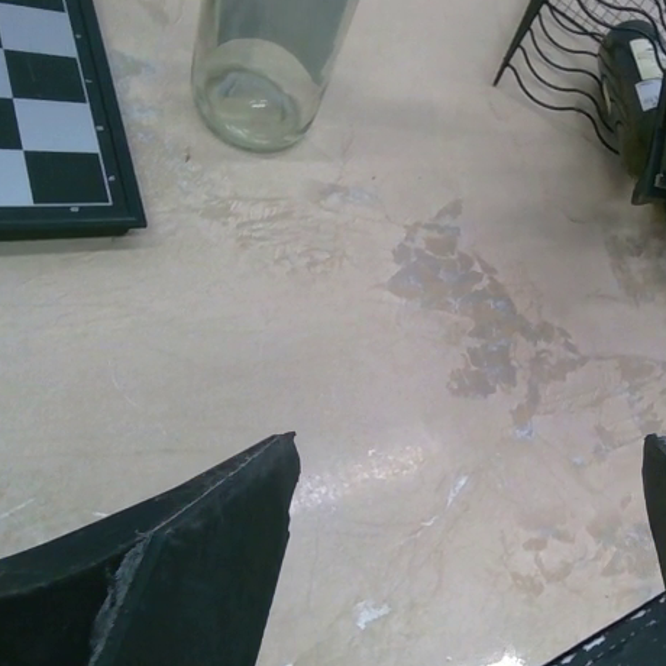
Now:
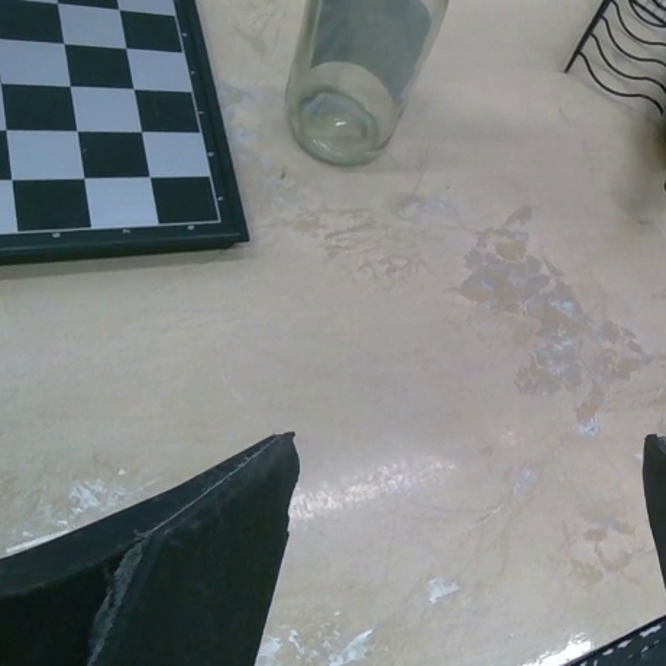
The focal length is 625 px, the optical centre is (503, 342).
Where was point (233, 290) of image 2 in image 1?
[127, 282]
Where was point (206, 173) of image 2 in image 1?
[94, 148]
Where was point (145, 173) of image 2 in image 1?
[16, 144]
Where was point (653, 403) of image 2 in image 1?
[590, 404]
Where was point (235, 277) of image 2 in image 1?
[129, 268]
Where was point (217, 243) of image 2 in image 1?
[109, 229]
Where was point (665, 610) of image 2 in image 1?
[609, 620]
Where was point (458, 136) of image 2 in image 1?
[383, 125]
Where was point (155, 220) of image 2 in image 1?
[29, 200]
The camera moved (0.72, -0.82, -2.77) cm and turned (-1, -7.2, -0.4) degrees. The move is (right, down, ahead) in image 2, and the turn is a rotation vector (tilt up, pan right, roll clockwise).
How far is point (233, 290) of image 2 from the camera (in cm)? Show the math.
Match in image 1: (127, 282)
Lens distortion: small
Corrected for the turn = (127, 282) rotated by (1, 7.2, 0.4) degrees = (227, 273)
Parallax in y = 273 - 290 = -17 px
Pixels from centre = 273 - 342 = -69 px
Depth = (focal length · move down - pixels from centre · move ahead) / parallax = (625 · (-0.82) - (-69) · (-2.77)) / (-17) = (-512.5 - 191.13) / (-17) = -703.63 / (-17) = 41.4 cm
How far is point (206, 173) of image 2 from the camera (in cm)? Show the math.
Match in image 1: (94, 148)
Lens distortion: small
Corrected for the turn = (94, 148) rotated by (1, 7.2, 0.4) degrees = (198, 147)
Parallax in y = 147 - 173 = -26 px
Pixels from centre = 147 - 342 = -195 px
Depth = (focal length · move down - pixels from centre · move ahead) / parallax = (625 · (-0.82) - (-195) · (-2.77)) / (-26) = (-512.5 - 540.15) / (-26) = -1052.65 / (-26) = 40.5 cm
